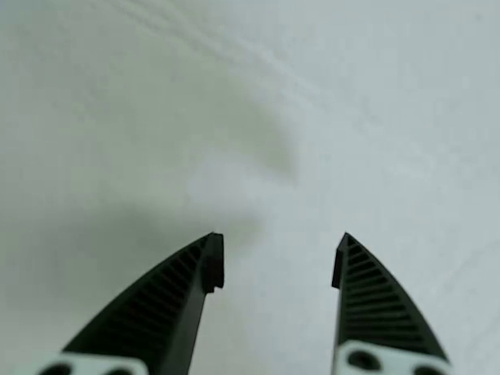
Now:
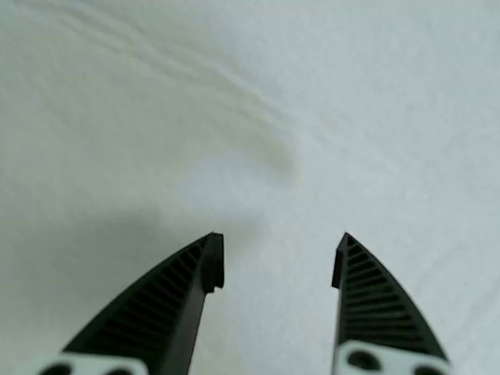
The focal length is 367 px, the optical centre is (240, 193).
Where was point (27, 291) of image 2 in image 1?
[47, 271]
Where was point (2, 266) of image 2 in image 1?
[22, 244]
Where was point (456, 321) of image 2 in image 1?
[482, 319]
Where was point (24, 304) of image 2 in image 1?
[43, 285]
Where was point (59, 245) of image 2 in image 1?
[83, 226]
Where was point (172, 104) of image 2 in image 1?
[209, 86]
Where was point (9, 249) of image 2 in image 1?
[31, 228]
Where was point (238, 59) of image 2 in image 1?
[280, 43]
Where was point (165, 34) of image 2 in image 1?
[207, 14]
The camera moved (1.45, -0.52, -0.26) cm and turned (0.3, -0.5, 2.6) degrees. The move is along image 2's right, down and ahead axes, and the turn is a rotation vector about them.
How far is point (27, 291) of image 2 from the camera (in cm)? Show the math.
In image 1: (47, 271)
Lens distortion: small
Without the rotation = (47, 271) rotated by (-0.3, 0.5, -2.6) degrees = (55, 281)
Shift in x = 55 − 27 = 28 px
Pixels from centre = 55 − 240 = -185 px
Depth = (focal length × move right − pixels from centre × move ahead) / shift = (367 × 1.45 − (-185) × (-0.26)) / 28 = (532.15 − 48.1) / 28 = 484.05 / 28 = 17.3 cm
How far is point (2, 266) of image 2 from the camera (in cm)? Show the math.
In image 1: (22, 244)
Lens distortion: small
Without the rotation = (22, 244) rotated by (-0.3, 0.5, -2.6) degrees = (29, 255)
Shift in x = 29 − 2 = 27 px
Pixels from centre = 29 − 240 = -211 px
Depth = (focal length × move right − pixels from centre × move ahead) / shift = (367 × 1.45 − (-211) × (-0.26)) / 27 = (532.15 − 54.86) / 27 = 477.29 / 27 = 17.7 cm
